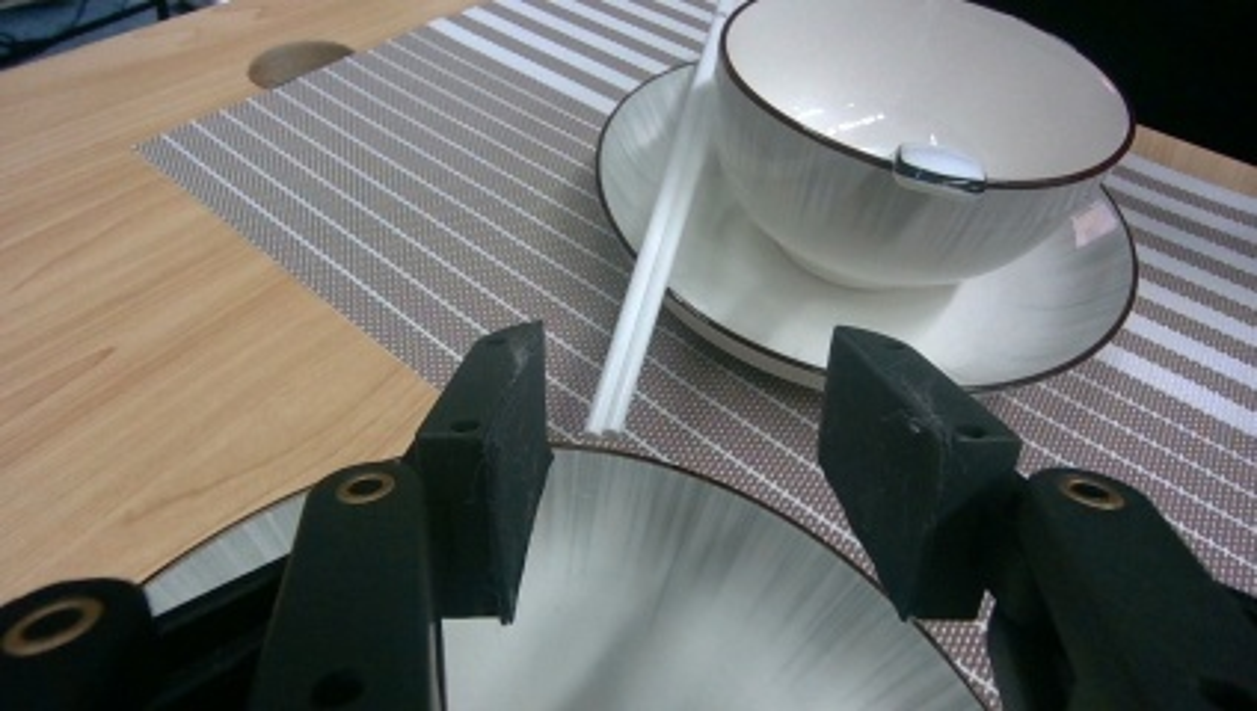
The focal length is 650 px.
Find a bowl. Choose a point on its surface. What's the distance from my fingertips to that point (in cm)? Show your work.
Where the fingertips would meet: at (683, 399), depth ≈ 11.4 cm
Bowl: at (923, 125), depth ≈ 22.3 cm
Ahead = object depth - fingertip depth = 22.3 - 11.4 = 10.9 cm
Right of the fingertips ≈ 9.3 cm
Down from the fingertips ≈ -8.8 cm
Total distance = sqrt(ahead^2 + right^2 + down^2) = sqrt(10.9^2 + 9.3^2 + (-8.8)^2) = 16.8 cm
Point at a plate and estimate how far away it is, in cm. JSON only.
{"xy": [695, 608], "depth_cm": 13.8}
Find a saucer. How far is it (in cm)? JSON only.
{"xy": [1006, 327], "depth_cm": 20.8}
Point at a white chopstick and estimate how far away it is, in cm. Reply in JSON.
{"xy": [638, 312], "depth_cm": 16.8}
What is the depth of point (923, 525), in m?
0.073
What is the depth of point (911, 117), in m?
0.224
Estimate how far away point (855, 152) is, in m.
0.154
